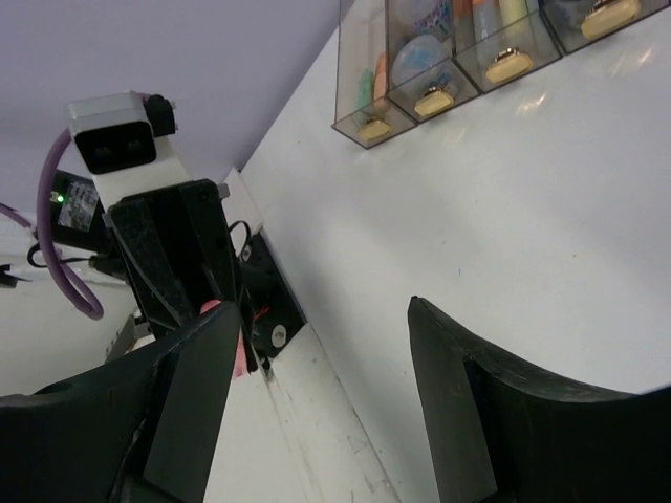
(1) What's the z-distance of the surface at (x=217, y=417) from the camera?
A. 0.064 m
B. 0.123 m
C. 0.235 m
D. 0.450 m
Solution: B
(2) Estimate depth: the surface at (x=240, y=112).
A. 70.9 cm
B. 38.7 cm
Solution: A
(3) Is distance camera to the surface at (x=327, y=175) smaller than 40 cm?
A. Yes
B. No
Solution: B
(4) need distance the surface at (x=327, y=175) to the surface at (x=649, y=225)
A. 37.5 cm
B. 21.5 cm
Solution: A
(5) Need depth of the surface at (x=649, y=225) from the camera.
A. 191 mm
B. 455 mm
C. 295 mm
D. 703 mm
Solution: C
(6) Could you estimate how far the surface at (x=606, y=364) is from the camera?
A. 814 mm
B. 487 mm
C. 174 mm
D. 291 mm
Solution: D
